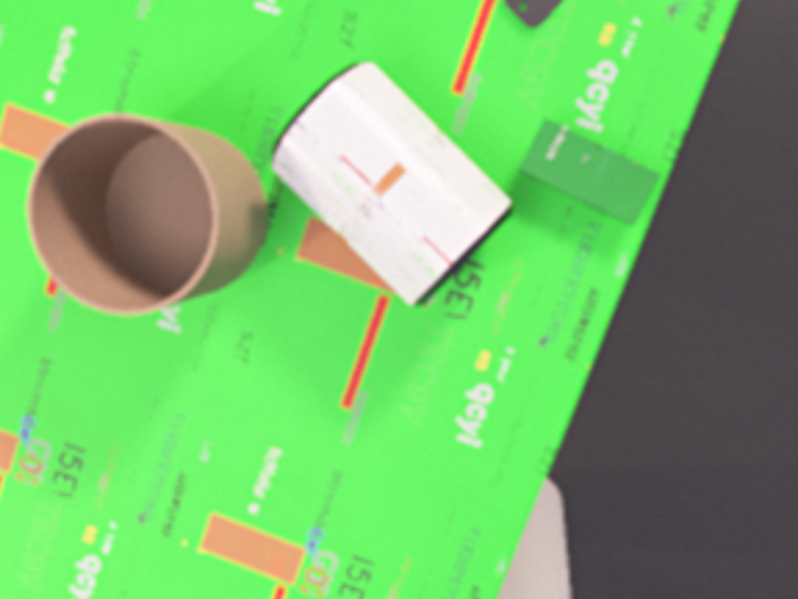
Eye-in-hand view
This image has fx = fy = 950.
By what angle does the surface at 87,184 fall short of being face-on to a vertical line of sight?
~90°
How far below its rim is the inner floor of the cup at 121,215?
~82 mm
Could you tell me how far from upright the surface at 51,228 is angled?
~0°
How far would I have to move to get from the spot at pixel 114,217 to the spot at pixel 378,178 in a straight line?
~180 mm
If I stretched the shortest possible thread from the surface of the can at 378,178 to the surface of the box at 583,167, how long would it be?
~18 mm
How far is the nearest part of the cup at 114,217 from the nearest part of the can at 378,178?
~19 mm
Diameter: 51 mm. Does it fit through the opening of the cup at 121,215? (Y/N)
Y
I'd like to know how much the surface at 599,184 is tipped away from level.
~0°
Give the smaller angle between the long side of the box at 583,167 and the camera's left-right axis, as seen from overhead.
~26°
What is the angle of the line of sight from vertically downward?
~10°
